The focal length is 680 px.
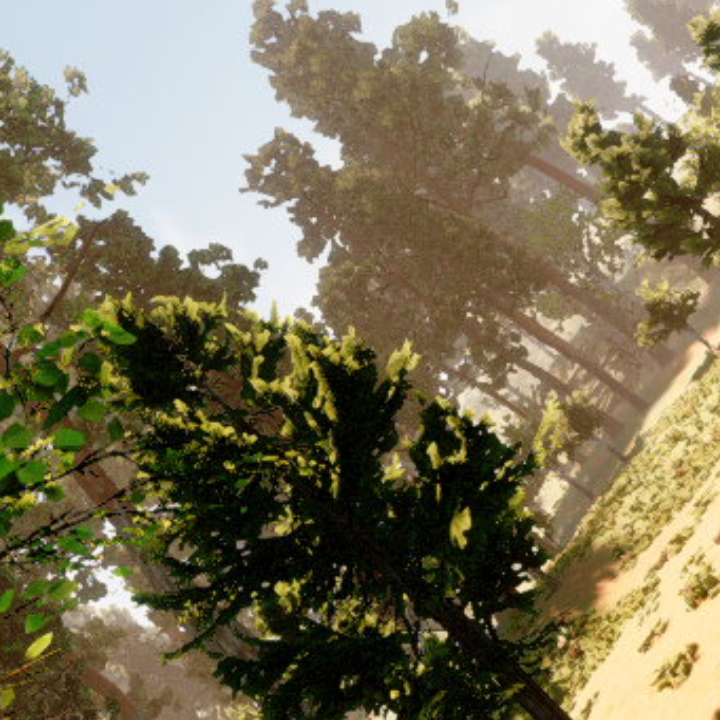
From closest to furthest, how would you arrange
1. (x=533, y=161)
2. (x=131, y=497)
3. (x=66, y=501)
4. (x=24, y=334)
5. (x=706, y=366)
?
1. (x=24, y=334)
2. (x=131, y=497)
3. (x=706, y=366)
4. (x=66, y=501)
5. (x=533, y=161)

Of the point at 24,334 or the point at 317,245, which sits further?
the point at 317,245

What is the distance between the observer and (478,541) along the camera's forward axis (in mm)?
7416

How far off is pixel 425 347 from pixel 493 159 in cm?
1621

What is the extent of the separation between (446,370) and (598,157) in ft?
95.4

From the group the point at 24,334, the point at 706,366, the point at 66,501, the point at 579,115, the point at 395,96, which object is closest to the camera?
the point at 24,334

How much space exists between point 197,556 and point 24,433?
283 cm

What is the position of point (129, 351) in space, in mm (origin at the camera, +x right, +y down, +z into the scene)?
(-2708, -130, 8539)

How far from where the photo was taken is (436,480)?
21.4 feet

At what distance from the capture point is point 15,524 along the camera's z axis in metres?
49.2

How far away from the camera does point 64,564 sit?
688cm

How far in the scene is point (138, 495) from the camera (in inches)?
271

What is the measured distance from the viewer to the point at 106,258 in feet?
117

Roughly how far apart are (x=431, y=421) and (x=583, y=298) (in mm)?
46117

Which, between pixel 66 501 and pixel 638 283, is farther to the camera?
pixel 638 283

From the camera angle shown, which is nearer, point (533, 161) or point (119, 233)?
point (119, 233)

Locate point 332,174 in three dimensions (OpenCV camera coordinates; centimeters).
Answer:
(-193, -1484, 5354)

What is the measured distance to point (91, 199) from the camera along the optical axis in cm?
3783

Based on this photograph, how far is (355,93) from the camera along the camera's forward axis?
53633mm

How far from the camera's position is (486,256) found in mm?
48821

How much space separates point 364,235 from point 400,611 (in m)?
47.0

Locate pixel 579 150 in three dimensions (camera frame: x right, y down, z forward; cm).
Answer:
(912, -868, 2663)

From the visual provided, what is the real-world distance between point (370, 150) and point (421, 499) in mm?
60886
